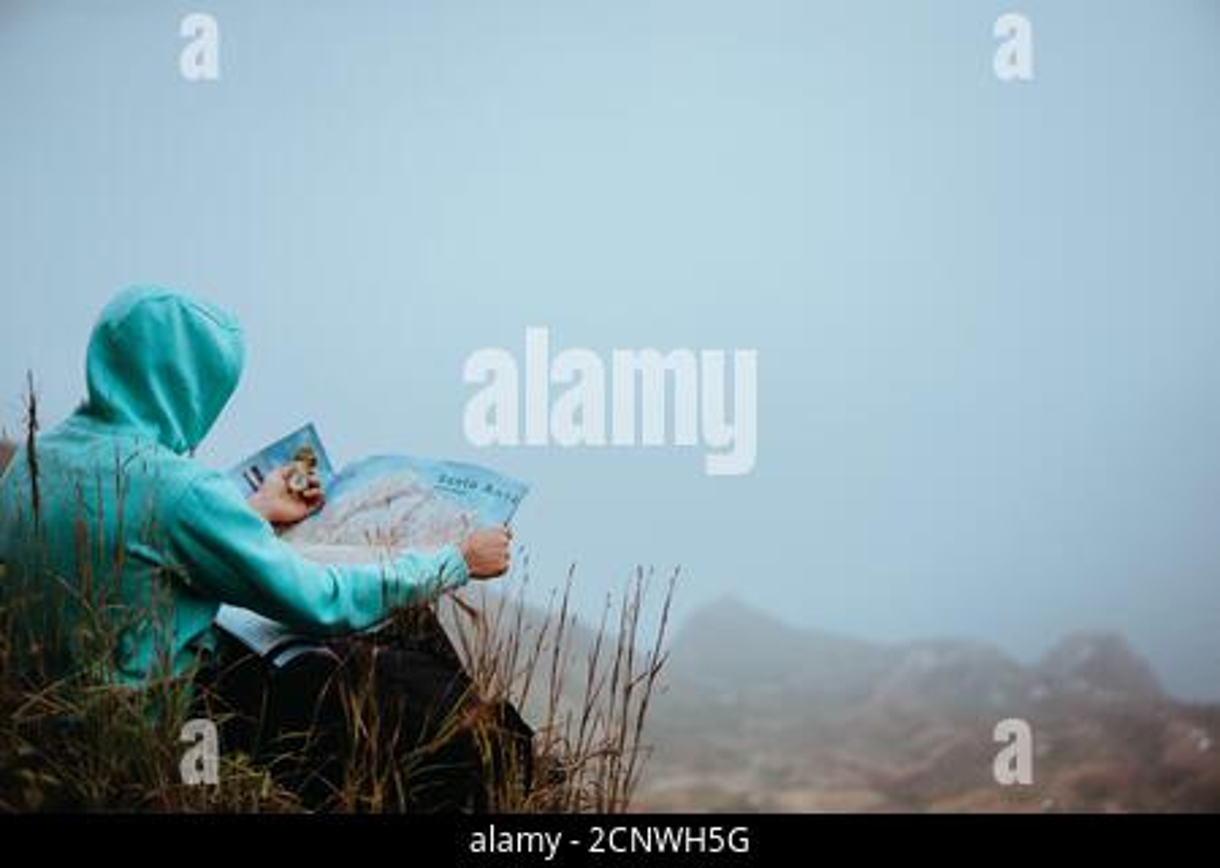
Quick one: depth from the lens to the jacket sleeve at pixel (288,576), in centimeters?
~319.4 centimeters
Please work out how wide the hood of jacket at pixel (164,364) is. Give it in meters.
~0.263 meters
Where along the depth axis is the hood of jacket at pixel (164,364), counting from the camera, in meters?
~3.358 meters
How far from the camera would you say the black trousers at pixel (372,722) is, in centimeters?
~329.0 centimeters
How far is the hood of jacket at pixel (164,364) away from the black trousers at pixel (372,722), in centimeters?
~71.6 centimeters
